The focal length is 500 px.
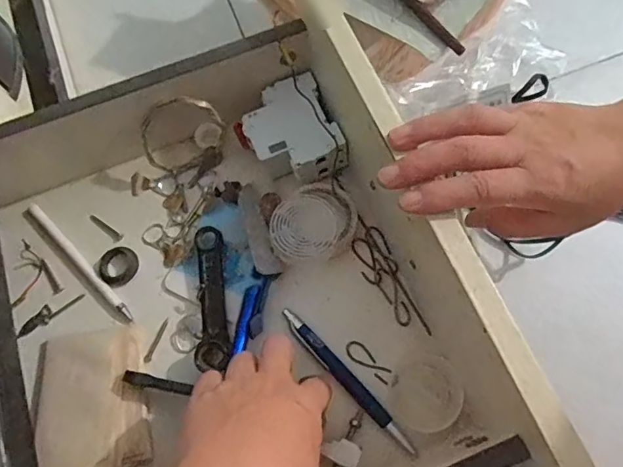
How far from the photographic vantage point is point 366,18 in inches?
17.95

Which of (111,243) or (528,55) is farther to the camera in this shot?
(528,55)

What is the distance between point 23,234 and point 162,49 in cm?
32.7

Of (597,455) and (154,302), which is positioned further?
(597,455)

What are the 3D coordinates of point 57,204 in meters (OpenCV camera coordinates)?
(-0.211, -0.024, 0.412)

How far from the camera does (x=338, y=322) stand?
1.228 ft

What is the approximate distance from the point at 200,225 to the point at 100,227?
0.083 meters

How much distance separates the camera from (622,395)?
50.0 cm

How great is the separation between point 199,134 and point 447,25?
0.781 feet

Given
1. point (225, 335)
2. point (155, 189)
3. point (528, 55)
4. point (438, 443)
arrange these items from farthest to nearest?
1. point (528, 55)
2. point (155, 189)
3. point (225, 335)
4. point (438, 443)

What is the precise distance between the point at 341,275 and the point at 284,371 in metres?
0.103

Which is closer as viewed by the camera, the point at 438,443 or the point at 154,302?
the point at 438,443

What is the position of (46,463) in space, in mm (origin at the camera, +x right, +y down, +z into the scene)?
(-178, 155, 335)

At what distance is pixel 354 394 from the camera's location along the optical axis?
1.148 ft

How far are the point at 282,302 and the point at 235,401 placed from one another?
12.2 cm

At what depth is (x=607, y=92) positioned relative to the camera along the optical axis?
27.50 inches

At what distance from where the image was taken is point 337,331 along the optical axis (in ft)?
1.220

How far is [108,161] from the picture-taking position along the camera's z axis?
1.395 feet

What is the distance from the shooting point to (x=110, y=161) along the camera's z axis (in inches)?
16.76

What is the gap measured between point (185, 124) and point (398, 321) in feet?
0.787

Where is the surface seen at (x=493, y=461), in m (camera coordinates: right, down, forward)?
(0.097, 0.122, 0.266)

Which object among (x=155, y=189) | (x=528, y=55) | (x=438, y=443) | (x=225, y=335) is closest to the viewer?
(x=438, y=443)

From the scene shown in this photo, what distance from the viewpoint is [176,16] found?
0.703 meters
